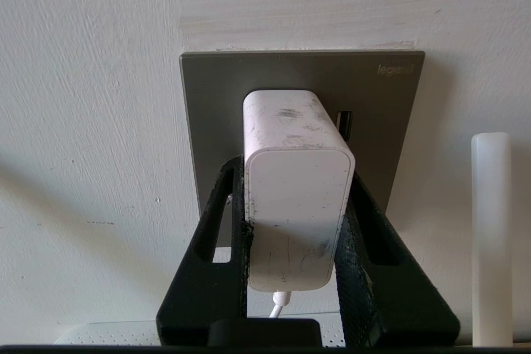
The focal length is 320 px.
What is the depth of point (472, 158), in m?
0.14
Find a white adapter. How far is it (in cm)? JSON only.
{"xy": [299, 160], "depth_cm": 8.8}
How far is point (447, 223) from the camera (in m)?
0.16
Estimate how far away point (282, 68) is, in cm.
11.6
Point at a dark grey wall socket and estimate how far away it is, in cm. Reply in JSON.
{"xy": [363, 82], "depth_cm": 11.9}
